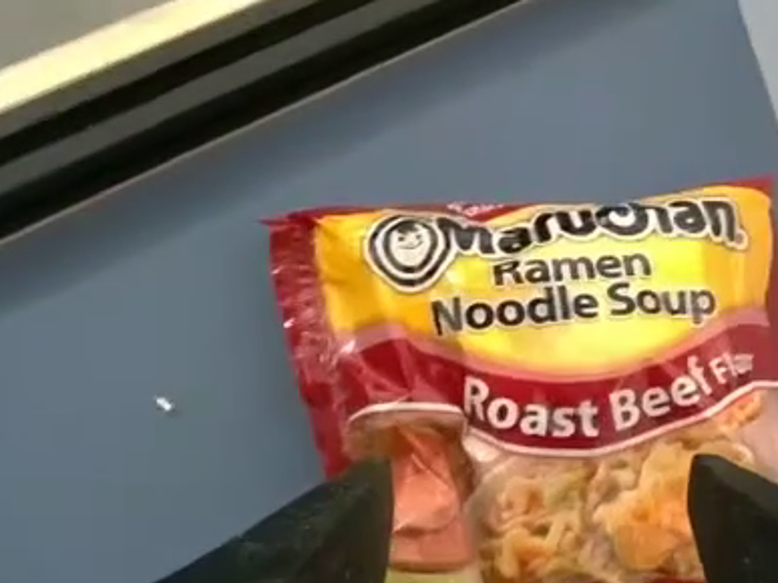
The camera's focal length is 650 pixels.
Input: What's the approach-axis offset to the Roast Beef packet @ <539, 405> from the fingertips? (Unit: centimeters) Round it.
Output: The Roast Beef packet @ <539, 405> is 3 cm ahead.
